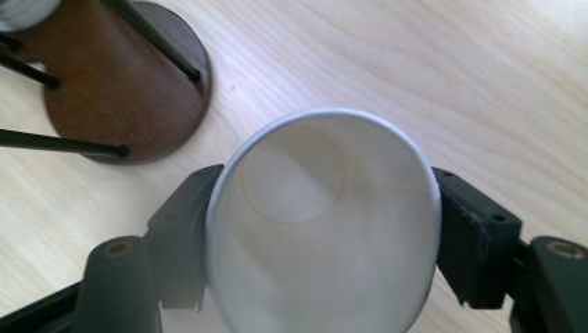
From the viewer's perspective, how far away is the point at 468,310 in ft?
0.588

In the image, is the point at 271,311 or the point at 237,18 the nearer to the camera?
the point at 271,311

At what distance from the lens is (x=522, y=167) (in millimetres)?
185

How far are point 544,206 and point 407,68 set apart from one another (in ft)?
0.390

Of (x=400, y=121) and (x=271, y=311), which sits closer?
(x=271, y=311)

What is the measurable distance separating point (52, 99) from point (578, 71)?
1.092 feet

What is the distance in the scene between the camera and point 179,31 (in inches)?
7.42

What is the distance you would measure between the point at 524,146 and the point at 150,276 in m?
0.217

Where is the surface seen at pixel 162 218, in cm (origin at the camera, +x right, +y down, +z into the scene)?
(-3.0, 1.2, 6.9)

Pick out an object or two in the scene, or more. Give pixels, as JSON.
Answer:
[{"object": "single white paper cup", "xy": [322, 229]}]

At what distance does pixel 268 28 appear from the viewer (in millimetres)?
199

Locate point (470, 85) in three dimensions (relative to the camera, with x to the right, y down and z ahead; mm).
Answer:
(113, -51, 191)

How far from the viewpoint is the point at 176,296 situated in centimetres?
6.8

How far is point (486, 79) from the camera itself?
0.191 metres

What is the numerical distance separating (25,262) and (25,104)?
0.104m

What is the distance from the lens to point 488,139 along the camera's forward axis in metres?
0.187

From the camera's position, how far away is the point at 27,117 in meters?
0.201

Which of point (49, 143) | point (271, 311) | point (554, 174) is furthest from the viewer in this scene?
point (554, 174)
